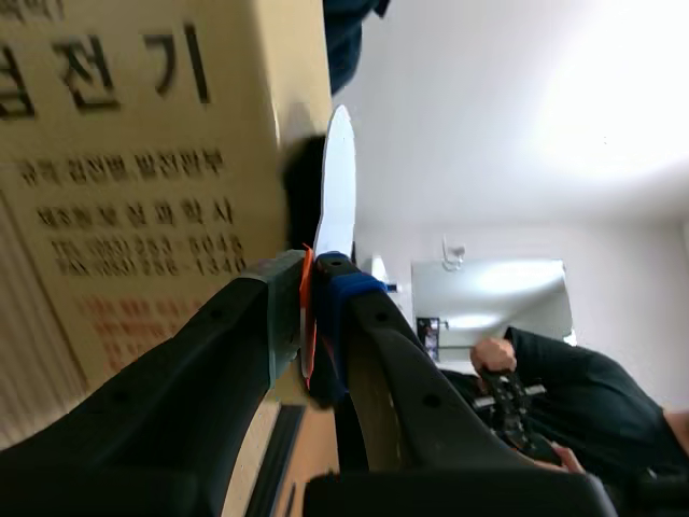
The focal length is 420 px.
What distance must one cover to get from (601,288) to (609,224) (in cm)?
38.9

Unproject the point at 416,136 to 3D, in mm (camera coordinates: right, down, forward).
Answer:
(273, -506, 1777)

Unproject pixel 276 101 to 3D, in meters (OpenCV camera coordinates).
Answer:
(-0.022, -0.045, 0.121)

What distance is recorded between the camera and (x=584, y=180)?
2.028 meters

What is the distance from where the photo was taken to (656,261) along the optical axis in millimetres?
2392

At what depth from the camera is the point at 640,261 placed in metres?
2.408

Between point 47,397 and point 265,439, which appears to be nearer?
point 47,397

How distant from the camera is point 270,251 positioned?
0.452 ft

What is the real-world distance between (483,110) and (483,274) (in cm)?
133.7

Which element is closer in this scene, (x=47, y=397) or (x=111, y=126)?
(x=111, y=126)

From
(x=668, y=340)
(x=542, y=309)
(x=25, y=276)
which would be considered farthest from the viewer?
(x=542, y=309)

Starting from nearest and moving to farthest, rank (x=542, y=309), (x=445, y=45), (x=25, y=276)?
(x=25, y=276) → (x=445, y=45) → (x=542, y=309)

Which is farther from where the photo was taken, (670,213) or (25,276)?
(670,213)

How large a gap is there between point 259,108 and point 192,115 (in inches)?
0.84

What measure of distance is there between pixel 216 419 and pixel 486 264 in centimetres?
264.6

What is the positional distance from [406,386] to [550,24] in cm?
148.6

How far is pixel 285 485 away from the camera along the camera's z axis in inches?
18.30

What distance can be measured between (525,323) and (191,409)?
3.252m

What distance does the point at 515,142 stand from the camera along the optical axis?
5.859ft

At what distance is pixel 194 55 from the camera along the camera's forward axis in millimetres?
116

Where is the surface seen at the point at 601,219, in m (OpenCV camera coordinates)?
(1.443, -0.213, 2.410)

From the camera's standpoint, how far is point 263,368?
0.096 m

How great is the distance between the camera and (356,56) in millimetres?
693
